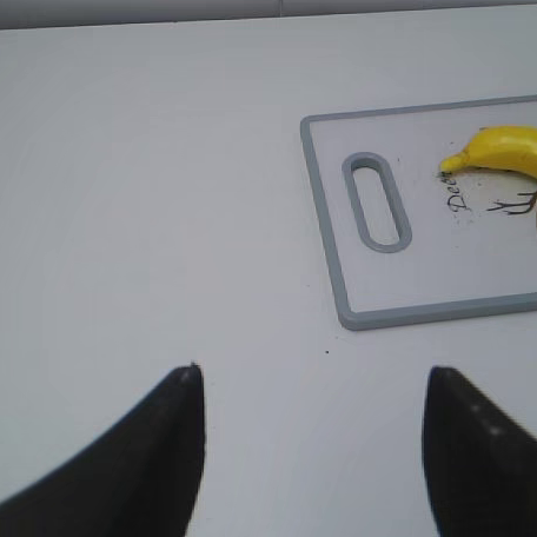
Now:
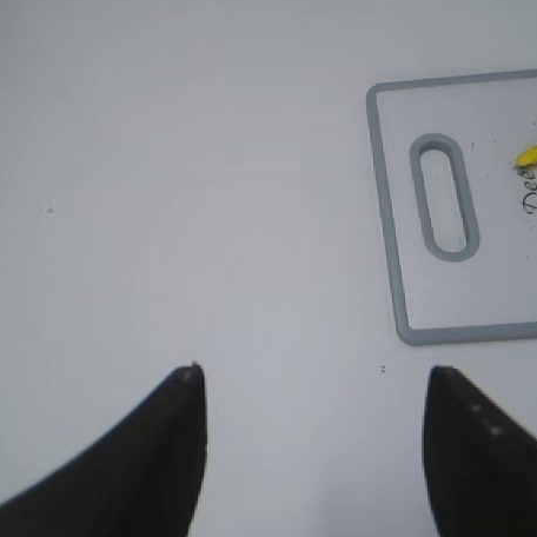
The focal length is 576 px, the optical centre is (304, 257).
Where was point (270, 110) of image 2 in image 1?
[210, 139]
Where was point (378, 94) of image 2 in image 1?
[311, 123]
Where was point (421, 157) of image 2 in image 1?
[353, 172]
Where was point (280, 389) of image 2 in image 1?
[222, 377]
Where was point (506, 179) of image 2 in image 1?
[431, 185]
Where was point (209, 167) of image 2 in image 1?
[150, 186]
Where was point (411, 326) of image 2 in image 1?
[353, 310]
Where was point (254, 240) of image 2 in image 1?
[195, 245]
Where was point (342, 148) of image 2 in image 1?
[279, 167]
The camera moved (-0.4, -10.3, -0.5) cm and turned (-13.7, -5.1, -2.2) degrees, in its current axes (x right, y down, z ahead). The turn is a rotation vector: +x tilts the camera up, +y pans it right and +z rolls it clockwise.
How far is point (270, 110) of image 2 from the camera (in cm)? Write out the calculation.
Match in image 1: (210, 139)
Lens distortion: small
With the camera's turn undone = (210, 139) rotated by (13.7, 5.1, 2.2) degrees = (264, -16)
Disparity in y = -16 - 110 = -126 px
Pixels from centre = -16 - 257 = -273 px
Depth = (focal length * move down - pixels from centre * move ahead) / disparity = (576 * (-10.3) - (-273) * (-0.5)) / (-126) = (-5932.8 - 136.5) / (-126) = -6069.3 / (-126) = 48.2 cm
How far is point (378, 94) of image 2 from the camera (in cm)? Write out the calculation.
Match in image 1: (311, 123)
Lens distortion: small
With the camera's turn undone = (311, 123) rotated by (13.7, 5.1, 2.2) degrees = (374, -34)
Disparity in y = -34 - 94 = -128 px
Pixels from centre = -34 - 257 = -291 px
Depth = (focal length * move down - pixels from centre * move ahead) / disparity = (576 * (-10.3) - (-291) * (-0.5)) / (-128) = (-5932.8 - 145.5) / (-128) = -6078.3 / (-128) = 47.5 cm
